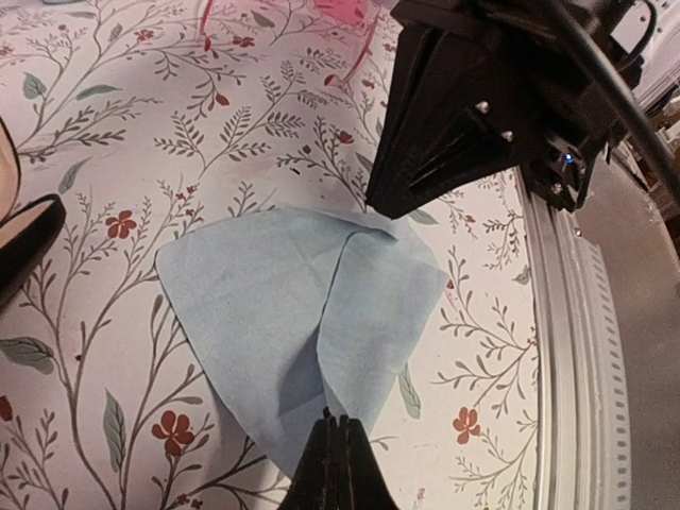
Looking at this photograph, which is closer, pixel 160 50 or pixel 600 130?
pixel 600 130

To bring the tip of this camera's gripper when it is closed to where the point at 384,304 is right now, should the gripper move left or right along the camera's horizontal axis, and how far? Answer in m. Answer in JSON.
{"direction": "right", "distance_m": 0.022}

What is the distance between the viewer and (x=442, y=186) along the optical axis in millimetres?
148

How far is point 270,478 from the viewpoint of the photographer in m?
0.113

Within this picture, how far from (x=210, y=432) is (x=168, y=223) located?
3.49 inches

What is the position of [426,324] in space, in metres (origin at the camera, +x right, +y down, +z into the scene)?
(0.045, 0.037, 0.176)

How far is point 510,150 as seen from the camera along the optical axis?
13.4 cm

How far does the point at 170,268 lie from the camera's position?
13.8 centimetres

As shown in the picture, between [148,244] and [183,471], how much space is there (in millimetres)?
91

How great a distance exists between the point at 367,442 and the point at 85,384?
0.329 ft

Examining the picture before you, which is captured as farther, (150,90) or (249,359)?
(150,90)

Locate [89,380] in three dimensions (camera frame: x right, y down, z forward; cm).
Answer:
(-8.9, 4.7, 10.4)

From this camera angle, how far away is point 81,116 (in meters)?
0.152

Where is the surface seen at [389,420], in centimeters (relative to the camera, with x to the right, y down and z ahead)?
(2.2, 7.3, 14.2)

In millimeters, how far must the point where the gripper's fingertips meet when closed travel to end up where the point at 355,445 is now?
18

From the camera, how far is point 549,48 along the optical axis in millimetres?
86

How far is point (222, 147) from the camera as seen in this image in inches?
7.07

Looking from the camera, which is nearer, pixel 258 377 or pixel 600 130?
pixel 600 130

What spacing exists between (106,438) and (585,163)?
0.668ft

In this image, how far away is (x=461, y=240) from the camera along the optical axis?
0.219 meters

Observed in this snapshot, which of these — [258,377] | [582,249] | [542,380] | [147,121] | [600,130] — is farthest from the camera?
[582,249]

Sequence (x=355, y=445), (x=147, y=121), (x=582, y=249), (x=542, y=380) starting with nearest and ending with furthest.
1. (x=355, y=445)
2. (x=147, y=121)
3. (x=542, y=380)
4. (x=582, y=249)

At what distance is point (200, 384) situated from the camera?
121 millimetres

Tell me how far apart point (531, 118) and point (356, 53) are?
22.3cm

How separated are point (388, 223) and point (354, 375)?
0.290ft

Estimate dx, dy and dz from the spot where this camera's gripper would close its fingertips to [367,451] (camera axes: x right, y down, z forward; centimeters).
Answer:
(0.7, -0.5, -1.9)

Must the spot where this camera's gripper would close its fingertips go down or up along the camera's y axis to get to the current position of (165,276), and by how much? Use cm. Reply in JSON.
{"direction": "up", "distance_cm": 4.1}
